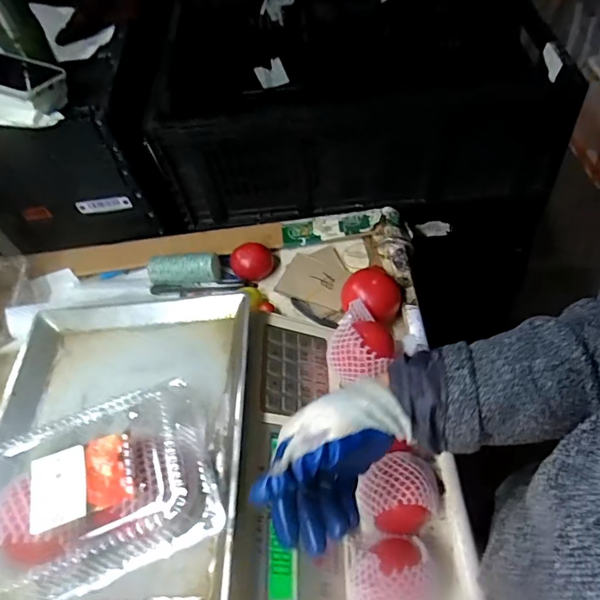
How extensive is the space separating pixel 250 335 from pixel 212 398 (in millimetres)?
88

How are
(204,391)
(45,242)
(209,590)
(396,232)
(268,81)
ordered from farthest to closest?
(268,81)
(45,242)
(396,232)
(204,391)
(209,590)

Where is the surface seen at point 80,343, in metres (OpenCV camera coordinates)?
(-0.253, 0.053, 0.596)

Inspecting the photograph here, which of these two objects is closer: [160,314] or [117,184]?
[160,314]

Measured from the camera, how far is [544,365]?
0.362 meters

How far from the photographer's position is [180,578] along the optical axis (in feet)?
1.380

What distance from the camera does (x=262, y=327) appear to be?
583 millimetres

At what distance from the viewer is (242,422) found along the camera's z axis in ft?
1.660

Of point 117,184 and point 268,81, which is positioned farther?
point 268,81

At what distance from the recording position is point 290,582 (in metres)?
0.441

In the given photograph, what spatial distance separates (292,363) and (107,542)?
0.886 ft

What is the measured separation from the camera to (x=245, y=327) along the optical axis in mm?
563

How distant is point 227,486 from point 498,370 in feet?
0.894

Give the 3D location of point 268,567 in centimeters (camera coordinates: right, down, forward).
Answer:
(-2.9, 25.2, 44.2)

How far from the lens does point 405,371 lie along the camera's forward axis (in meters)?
0.374

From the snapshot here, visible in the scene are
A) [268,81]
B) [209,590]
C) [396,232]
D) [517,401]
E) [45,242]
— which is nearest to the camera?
[517,401]

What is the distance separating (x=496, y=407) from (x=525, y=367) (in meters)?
0.039

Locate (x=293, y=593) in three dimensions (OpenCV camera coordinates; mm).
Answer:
(-5, 275, 436)

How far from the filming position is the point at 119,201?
0.785m

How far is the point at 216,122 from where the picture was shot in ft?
2.216

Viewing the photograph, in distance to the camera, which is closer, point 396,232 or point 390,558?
point 390,558

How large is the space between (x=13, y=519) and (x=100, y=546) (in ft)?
0.256

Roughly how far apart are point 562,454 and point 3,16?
0.797 m
